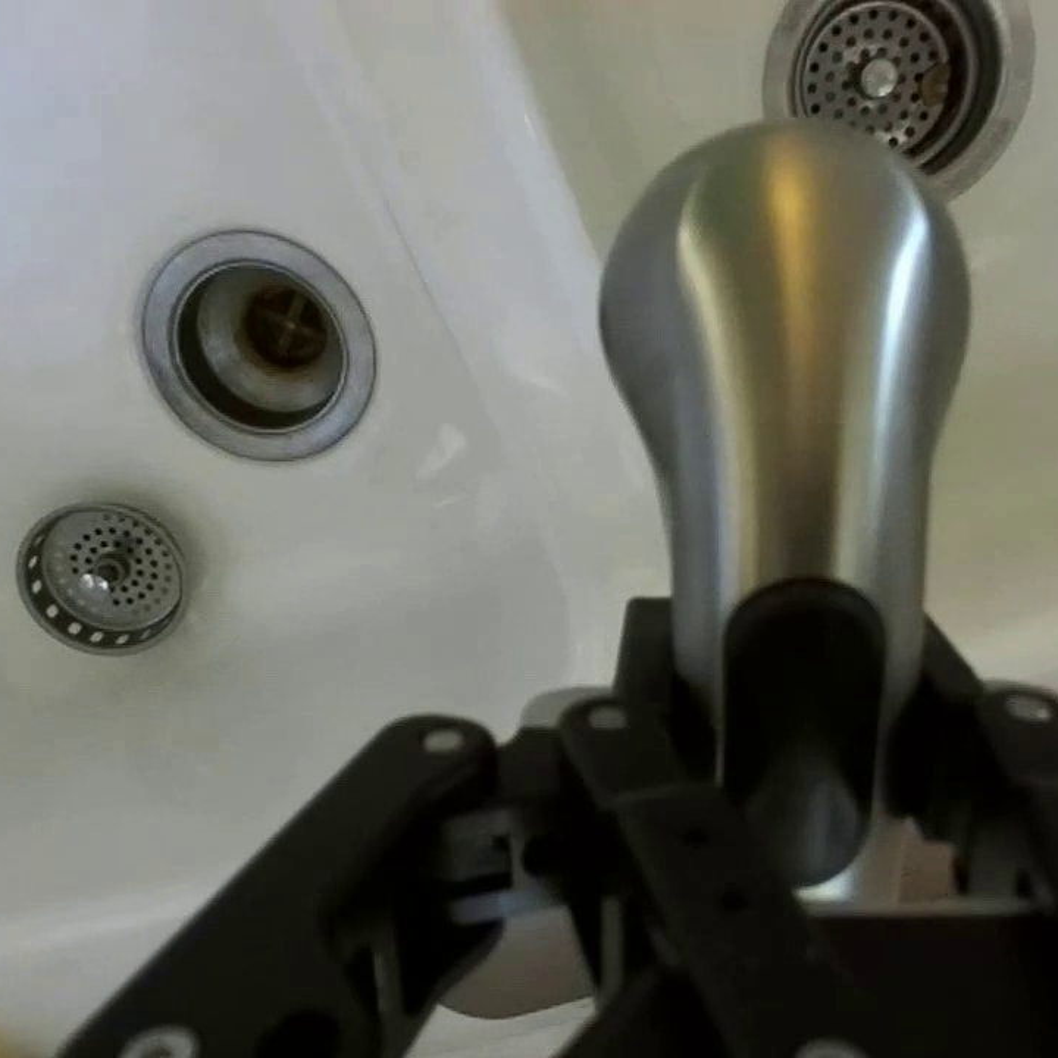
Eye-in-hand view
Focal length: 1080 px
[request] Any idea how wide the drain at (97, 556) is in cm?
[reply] 8.7
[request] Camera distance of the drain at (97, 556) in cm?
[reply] 55.6
